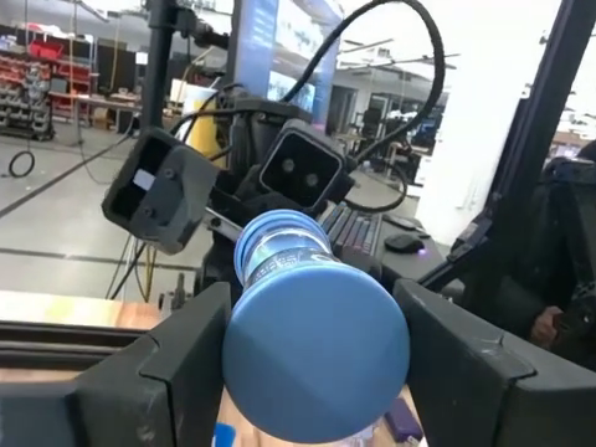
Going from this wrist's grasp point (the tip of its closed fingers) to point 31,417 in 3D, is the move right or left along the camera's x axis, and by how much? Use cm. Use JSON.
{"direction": "left", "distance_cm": 2.8}

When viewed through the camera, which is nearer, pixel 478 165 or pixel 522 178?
pixel 522 178

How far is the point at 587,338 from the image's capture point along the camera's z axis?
66.0 cm

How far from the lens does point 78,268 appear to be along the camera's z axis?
2395 mm

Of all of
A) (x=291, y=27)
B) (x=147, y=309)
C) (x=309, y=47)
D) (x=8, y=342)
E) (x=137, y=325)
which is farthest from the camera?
(x=309, y=47)

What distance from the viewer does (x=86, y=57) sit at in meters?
4.445

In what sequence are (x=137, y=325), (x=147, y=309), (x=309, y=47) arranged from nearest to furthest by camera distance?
1. (x=137, y=325)
2. (x=147, y=309)
3. (x=309, y=47)

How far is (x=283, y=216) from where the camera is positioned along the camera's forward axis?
0.536ft

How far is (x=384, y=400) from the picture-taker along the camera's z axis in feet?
0.311

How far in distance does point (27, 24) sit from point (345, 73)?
11.499ft

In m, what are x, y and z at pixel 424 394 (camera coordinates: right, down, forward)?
(0.028, 0.038, 0.090)

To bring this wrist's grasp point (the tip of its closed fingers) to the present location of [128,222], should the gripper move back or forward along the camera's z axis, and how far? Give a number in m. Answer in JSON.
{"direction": "forward", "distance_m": 0.113}

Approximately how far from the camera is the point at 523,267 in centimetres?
111.1

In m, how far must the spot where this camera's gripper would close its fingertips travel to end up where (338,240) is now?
0.756

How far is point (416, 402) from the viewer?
0.095 meters

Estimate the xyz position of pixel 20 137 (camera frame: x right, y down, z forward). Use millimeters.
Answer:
(-3420, -1064, 4737)

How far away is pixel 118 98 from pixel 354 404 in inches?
206.50

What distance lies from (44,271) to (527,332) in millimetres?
2441

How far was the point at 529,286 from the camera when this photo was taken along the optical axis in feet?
3.539

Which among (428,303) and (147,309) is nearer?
(428,303)

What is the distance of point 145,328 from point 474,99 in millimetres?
3957

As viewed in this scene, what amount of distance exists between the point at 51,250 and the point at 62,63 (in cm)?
290.9

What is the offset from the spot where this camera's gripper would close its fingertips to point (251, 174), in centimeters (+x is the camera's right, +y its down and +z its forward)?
(-3.6, -5.3, 16.3)

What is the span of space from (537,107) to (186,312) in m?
0.562

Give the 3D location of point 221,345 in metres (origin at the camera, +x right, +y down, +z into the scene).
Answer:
(-0.017, 0.028, 0.090)

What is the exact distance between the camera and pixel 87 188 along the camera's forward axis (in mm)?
3881

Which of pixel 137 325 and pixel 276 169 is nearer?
pixel 276 169
